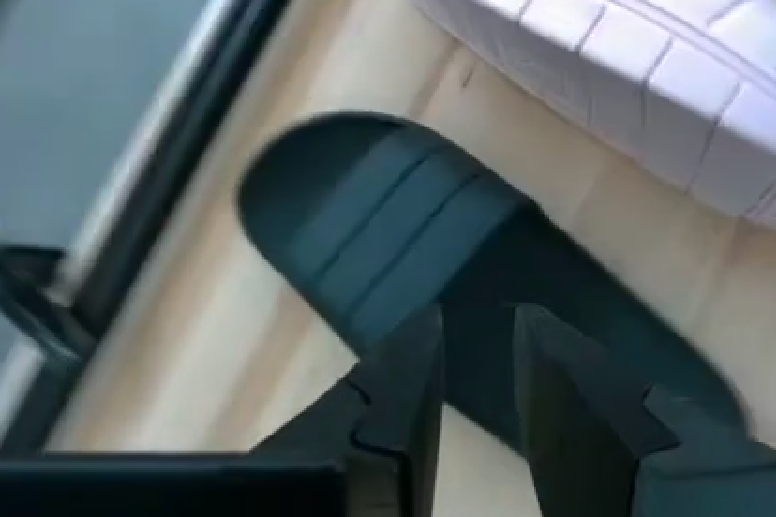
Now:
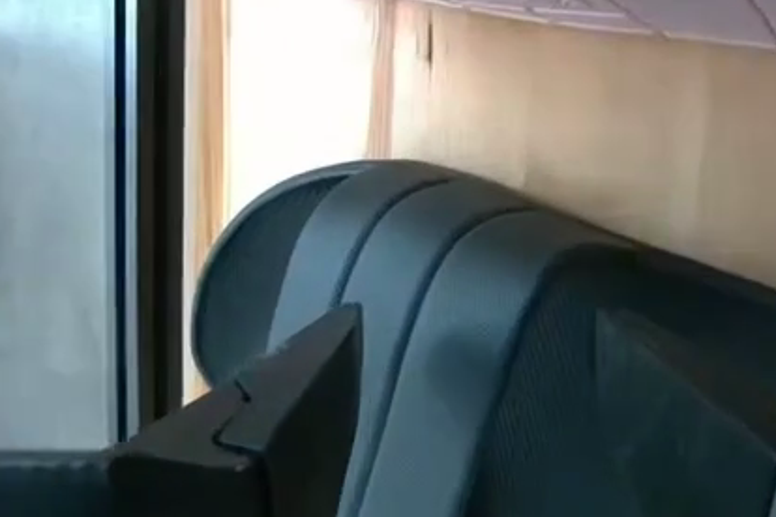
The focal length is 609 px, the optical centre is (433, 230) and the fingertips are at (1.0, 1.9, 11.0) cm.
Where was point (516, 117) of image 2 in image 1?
[502, 136]
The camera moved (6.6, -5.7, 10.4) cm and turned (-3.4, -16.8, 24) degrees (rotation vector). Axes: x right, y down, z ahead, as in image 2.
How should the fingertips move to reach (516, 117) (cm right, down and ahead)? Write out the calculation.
Same point in image 1: (502, 136)
Lens distortion: small
Without the rotation = (502, 136) rotated by (3.4, 16.8, -24) degrees = (633, 31)
Disparity in x = 633 - 516 = 117 px
Pixels from centre = 633 - 433 = 200 px
Depth = (focal length * move right - pixels from centre * move ahead) / disparity = (609 * 6.6 - 200 * 10.4) / 117 = (4019.4 - 2080) / 117 = 1939.4 / 117 = 16.6 cm
Right of the camera = (x - centre x) * depth / focal length = (516 - 433) * 16.6 / 609 = 2.3 cm
Down from the camera = (y - centre y) * depth / focal length = (117 - 230) * 16.6 / 609 = -3.1 cm
Offset = (right, down, depth) - fingertips = (2.3, -3.1, 16.6) - (1.0, 1.9, 11.0) = (1.3, -5.0, 5.6) cm
Between the fingers? no
